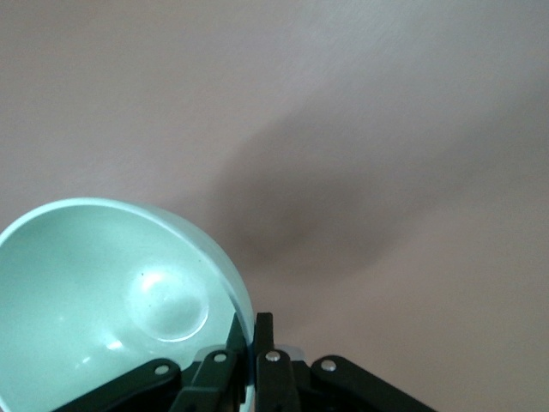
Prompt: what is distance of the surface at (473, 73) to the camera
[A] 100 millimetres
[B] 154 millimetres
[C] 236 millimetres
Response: C

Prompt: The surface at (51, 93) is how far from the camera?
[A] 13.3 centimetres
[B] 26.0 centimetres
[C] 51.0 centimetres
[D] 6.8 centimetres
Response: B

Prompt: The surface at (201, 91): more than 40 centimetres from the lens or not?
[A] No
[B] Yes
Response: A

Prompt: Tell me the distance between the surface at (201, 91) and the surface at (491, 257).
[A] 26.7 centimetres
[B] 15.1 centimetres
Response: A

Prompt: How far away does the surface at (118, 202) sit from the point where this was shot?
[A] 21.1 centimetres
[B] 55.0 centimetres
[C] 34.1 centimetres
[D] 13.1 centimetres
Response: D

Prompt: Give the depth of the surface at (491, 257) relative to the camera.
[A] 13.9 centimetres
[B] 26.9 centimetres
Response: B

